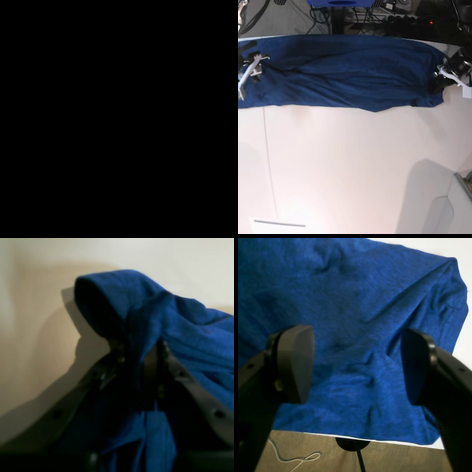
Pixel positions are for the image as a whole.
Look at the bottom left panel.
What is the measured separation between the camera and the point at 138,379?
0.10m

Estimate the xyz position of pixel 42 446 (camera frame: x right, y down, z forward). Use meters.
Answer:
(-0.021, 0.026, 0.053)

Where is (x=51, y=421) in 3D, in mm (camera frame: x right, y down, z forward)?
(-22, 23, 63)

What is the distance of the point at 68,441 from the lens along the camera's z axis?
0.06 meters

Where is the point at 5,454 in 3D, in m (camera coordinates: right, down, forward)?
(-0.026, 0.023, 0.044)

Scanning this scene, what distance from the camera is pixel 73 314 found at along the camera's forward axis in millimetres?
120

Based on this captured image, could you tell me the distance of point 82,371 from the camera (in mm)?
122

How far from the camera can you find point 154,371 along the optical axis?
0.327ft

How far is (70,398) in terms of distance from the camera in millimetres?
73

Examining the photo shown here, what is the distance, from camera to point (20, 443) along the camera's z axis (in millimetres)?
55

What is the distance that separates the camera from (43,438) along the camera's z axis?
5.6 centimetres

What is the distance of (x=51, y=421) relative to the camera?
0.205 ft
